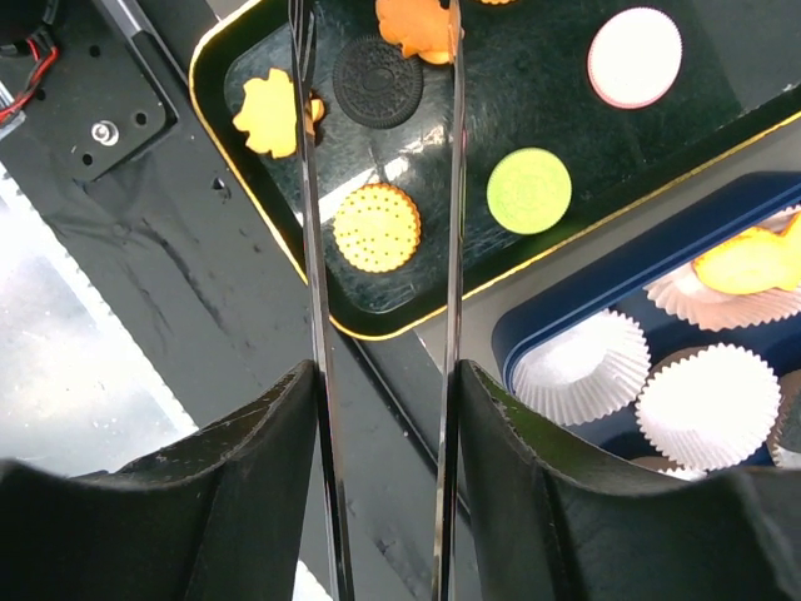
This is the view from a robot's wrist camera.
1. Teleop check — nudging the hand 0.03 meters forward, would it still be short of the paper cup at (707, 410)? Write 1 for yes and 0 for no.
1
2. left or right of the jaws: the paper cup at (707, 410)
right
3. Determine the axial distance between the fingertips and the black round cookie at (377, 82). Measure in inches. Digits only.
6.4
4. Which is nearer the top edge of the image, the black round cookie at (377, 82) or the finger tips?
the black round cookie at (377, 82)
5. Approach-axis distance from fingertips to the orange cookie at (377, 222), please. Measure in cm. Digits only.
12.6
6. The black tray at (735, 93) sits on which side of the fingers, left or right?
right
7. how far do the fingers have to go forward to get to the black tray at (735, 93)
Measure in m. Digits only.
0.163
